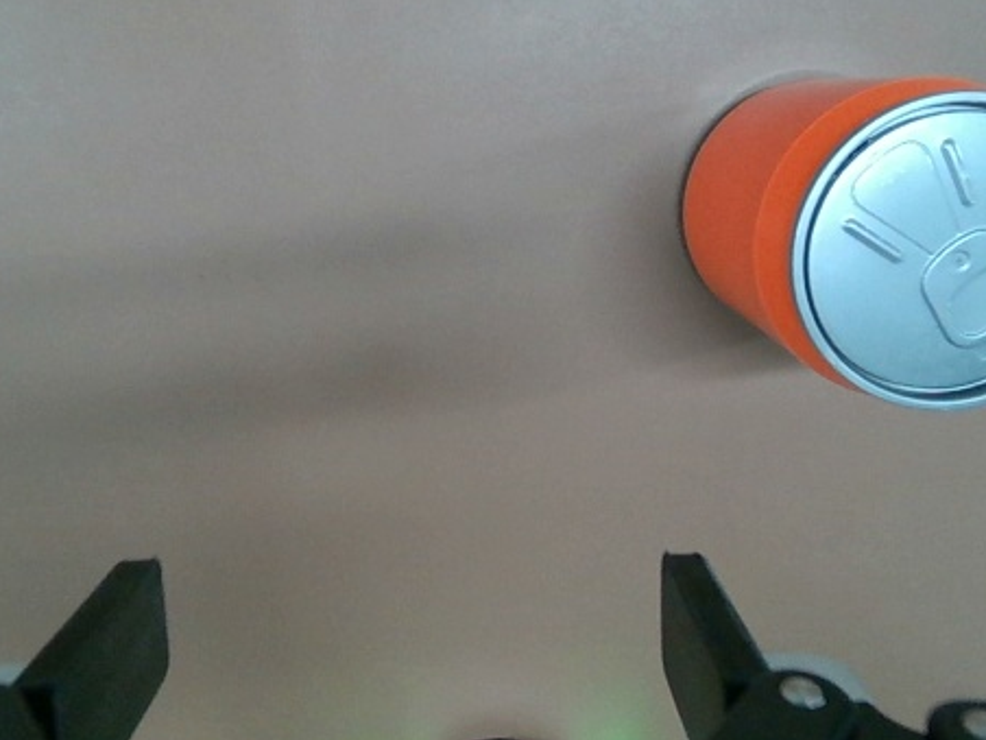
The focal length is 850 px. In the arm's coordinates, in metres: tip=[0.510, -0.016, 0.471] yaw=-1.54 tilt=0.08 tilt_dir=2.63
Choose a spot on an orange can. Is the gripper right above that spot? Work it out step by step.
Orange can: pixel (912, 230)
Going straight down, the gripper lands at: (474, 226)
Offset right in the picture ≈ 0.226 m
Offset up in the picture ≈ 0.024 m
Picture right, in the arm's axes = (cos(yaw), sin(yaw)) = (cos(-1.54), sin(-1.54)) = (0.031, -1.000)
Picture up, in the arm's axes = (-sin(yaw), cos(yaw)) = (1.000, 0.031)
Move = offset right × picture right + offset up × picture up = 0.226 × (0.031, -1.000) + 0.024 × (1.000, 0.031) = (0.031, -0.225) m
Target = tip + move = (0.510, -0.016) + (0.031, -0.225) = (0.541, -0.241) m
Length of the move = √(0.031² + (-0.225)²) = 0.227 m
Lined up (within 0.02 m)? 0.227 ≥ 0.02, so no
